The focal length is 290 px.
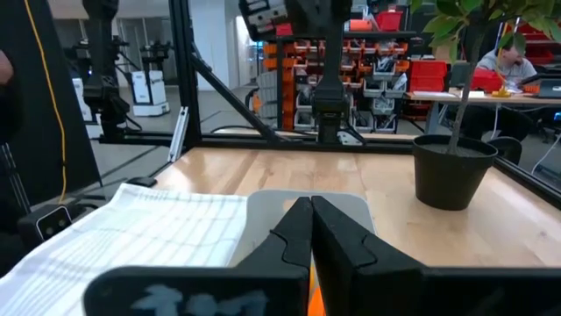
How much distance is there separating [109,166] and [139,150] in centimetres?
47.8

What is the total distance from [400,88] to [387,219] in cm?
180.2

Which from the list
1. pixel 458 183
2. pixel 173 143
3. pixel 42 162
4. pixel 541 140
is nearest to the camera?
pixel 458 183

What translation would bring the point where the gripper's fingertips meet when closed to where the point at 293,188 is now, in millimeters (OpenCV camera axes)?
(11, 35, 416)

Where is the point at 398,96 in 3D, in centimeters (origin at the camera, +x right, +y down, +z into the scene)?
(83.1, -44.2, 200.6)

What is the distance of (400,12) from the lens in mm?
1847

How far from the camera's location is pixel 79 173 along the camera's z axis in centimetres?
209.3

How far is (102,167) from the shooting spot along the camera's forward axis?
2544 millimetres

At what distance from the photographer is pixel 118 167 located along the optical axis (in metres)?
2.55

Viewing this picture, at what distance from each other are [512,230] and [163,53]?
4023 millimetres

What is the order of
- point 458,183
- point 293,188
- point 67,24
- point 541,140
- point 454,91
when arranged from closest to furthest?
point 458,183, point 293,188, point 454,91, point 541,140, point 67,24

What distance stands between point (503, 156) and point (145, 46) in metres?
3.94

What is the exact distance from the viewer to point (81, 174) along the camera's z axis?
2104 mm

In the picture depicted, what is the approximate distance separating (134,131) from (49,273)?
544 millimetres

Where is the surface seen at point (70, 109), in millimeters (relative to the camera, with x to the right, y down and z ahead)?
(-1537, -363, 2041)

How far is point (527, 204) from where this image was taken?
0.46 metres

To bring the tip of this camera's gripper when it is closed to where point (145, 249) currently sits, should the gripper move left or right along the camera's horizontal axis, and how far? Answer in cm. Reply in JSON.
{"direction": "left", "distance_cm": 17.7}

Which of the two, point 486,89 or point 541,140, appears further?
point 541,140

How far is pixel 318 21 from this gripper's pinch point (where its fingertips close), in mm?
267

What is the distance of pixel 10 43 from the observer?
1705mm

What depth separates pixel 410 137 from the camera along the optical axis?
0.81 m

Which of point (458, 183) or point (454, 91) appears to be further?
point (454, 91)

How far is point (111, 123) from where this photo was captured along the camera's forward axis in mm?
742

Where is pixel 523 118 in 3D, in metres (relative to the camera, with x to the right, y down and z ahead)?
(1.960, -0.326, 2.266)

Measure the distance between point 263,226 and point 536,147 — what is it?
3.90 metres

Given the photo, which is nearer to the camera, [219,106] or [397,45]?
[397,45]

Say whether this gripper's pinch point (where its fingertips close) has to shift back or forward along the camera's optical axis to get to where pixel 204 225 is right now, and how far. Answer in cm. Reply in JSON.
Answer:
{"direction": "forward", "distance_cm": 28.2}
